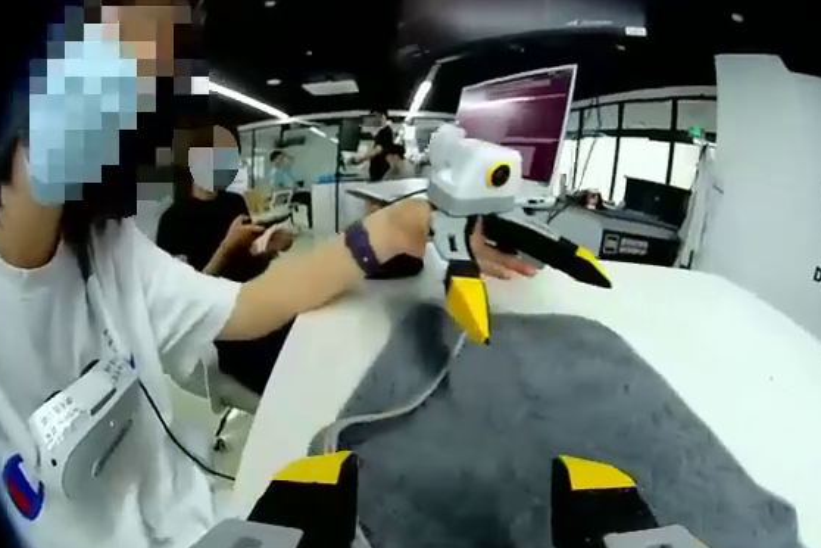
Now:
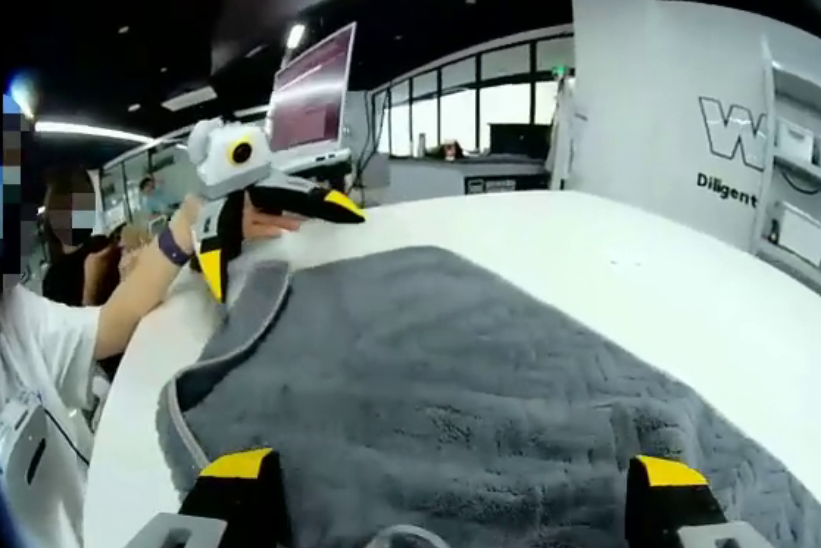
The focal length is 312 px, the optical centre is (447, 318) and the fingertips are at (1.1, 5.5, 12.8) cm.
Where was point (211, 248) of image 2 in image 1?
[461, 273]
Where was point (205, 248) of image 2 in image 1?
[452, 270]
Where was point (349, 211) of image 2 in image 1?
[600, 274]
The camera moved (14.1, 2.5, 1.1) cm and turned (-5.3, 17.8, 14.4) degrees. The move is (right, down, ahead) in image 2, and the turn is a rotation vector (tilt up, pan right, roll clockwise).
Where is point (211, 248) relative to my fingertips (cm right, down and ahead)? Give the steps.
Same point in image 1: (461, 273)
Lens distortion: too large to triangulate
Estimated depth ≈ 20.7 cm
Right of the camera ≈ -20.4 cm
Down from the camera ≈ -6.1 cm
Offset = (right, down, depth) - fingertips = (-20.4, -6.1, 20.7) - (1.1, 5.5, 12.8) = (-21.5, -11.6, 7.9) cm
Between the fingers? no
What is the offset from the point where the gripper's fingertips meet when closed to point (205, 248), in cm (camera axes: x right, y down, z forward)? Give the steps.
Same point in image 1: (452, 270)
Lens distortion: too large to triangulate
Estimated depth ≈ 20.6 cm
Right of the camera ≈ -21.1 cm
Down from the camera ≈ -6.1 cm
Offset = (right, down, depth) - fingertips = (-21.1, -6.1, 20.6) - (1.1, 5.5, 12.8) = (-22.2, -11.6, 7.8) cm
Between the fingers? no
